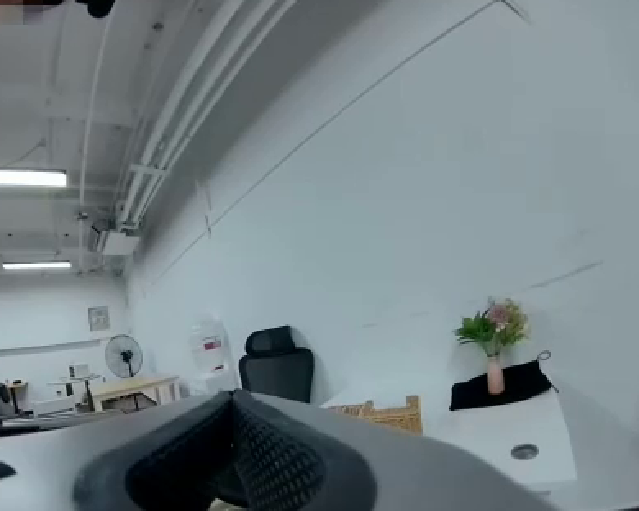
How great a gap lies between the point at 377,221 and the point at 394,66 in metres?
0.761

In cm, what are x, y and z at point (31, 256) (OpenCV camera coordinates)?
(-463.6, -6.6, 229.9)

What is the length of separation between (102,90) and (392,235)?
2.732 meters

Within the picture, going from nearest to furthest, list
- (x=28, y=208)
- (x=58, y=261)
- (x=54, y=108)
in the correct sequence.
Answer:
(x=54, y=108)
(x=28, y=208)
(x=58, y=261)

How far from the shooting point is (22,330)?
2205 mm

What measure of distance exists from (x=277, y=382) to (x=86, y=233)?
336.8 cm

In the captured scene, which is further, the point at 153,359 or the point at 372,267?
the point at 153,359

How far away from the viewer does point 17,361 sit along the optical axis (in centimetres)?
197.5

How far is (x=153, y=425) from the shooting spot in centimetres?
6.5

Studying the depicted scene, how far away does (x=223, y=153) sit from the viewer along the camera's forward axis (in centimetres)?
189.8

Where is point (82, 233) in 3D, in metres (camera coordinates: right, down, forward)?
(-3.084, -0.356, 2.303)

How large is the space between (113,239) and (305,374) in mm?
3130

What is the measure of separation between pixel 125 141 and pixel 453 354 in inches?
132.60

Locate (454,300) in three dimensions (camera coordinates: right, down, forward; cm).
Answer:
(53.9, 16.7, 97.8)

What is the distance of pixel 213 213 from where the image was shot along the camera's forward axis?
1971mm

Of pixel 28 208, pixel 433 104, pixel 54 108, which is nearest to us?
pixel 433 104

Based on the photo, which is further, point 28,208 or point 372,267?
point 28,208

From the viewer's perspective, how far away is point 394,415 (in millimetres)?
640

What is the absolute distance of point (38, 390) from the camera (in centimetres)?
212.9

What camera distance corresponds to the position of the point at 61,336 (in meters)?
2.781

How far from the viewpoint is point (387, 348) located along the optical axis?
3.684 ft

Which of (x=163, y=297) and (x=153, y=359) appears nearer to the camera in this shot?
(x=163, y=297)

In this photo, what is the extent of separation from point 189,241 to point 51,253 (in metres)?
3.118
